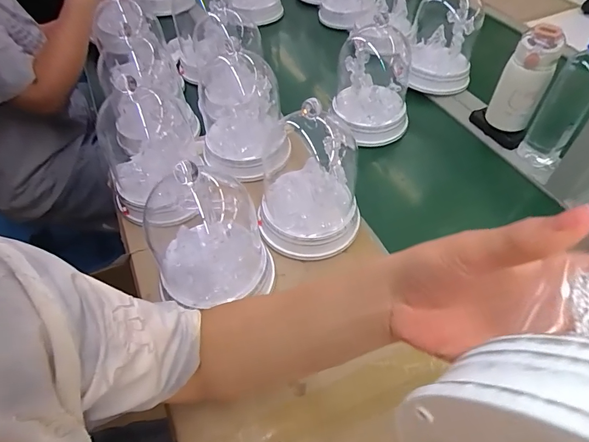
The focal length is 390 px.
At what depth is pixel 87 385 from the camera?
28.3 centimetres

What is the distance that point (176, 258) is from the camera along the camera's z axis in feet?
1.67

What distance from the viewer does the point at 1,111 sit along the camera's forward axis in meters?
0.83

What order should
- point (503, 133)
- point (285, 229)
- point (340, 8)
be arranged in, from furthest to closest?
point (340, 8)
point (503, 133)
point (285, 229)

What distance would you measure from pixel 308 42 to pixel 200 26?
0.35m

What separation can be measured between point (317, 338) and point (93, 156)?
86.6cm

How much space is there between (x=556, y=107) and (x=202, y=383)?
658 mm

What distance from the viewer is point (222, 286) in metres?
0.50

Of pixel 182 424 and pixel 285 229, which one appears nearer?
pixel 182 424

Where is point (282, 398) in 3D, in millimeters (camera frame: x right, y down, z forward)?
(-14, 200, 444)

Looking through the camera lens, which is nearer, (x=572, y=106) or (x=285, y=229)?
(x=285, y=229)

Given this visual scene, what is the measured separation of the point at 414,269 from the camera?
23.6cm

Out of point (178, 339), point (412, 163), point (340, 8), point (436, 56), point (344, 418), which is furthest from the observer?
point (340, 8)

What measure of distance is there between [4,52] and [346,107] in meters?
0.63

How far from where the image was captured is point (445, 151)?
0.90 metres

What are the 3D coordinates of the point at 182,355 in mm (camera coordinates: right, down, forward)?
(-100, 120, 352)

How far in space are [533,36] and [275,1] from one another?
28.38 inches

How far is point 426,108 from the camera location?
84.0 centimetres

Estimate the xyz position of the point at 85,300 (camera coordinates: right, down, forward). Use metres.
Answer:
(-0.150, 0.057, 0.283)

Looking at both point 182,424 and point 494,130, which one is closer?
point 182,424

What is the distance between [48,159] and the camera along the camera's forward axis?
930 millimetres

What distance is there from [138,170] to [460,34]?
0.67 meters

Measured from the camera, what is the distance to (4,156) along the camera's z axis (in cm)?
88.8
